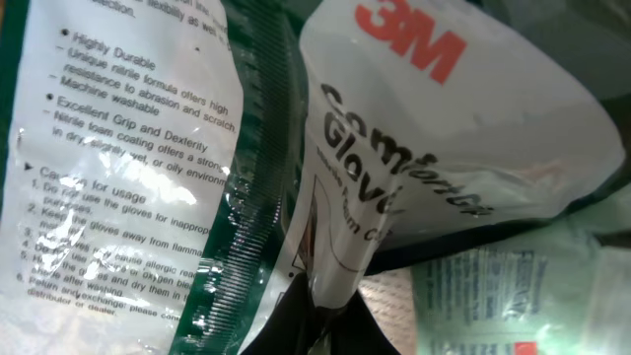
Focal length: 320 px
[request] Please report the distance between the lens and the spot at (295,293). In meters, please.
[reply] 0.078 m
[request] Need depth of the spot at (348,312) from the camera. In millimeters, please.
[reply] 69 mm
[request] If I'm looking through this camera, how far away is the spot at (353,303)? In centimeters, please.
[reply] 7.3 cm
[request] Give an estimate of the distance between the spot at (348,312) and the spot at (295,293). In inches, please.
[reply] 0.6 in
